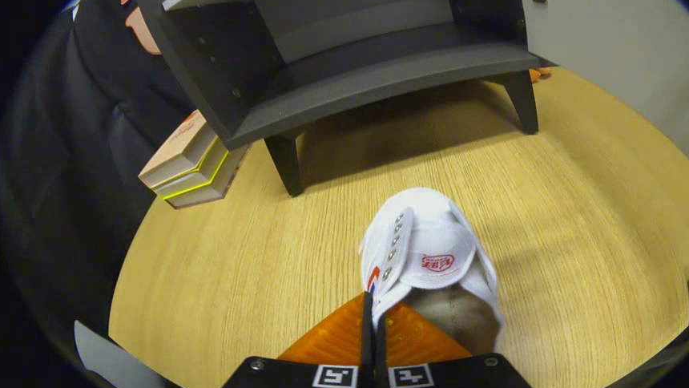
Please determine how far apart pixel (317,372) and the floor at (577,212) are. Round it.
Straight line: 0.24 m.
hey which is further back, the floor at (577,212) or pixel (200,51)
Pixel (200,51) sits farther back.
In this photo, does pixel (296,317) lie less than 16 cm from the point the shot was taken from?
No.
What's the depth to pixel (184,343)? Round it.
Looks like 0.24 m.
